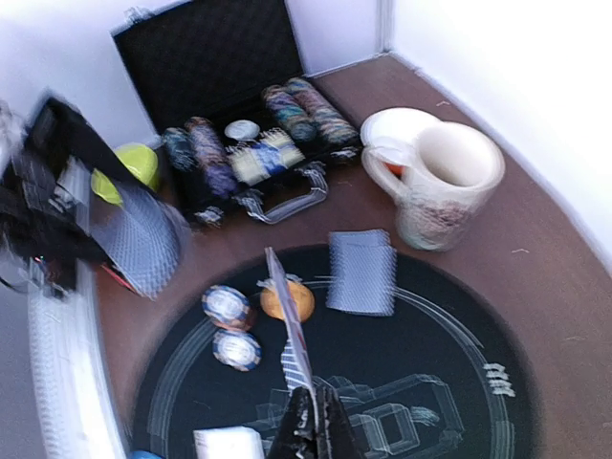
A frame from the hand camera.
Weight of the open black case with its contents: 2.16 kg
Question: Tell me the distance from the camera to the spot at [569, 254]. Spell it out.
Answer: thirty-seven centimetres

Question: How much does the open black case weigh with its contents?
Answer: 2.16 kg

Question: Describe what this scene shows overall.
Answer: A gripper is holding what looks like a playing card above a dark round mat on a brown table. Around it are stacks of poker chips, cards, a mug and an open black case holding more chips. The picture is blurred, and white walls can be seen behind the table.

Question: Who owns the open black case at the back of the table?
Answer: I can't tell from the photo who owns the case.

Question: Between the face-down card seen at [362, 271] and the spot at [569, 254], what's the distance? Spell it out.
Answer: thirty-two centimetres

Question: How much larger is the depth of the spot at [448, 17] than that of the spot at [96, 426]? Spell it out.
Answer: seventeen centimetres

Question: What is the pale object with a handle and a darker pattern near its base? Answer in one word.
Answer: Mug

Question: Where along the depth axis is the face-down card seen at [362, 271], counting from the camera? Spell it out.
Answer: thirty-eight centimetres

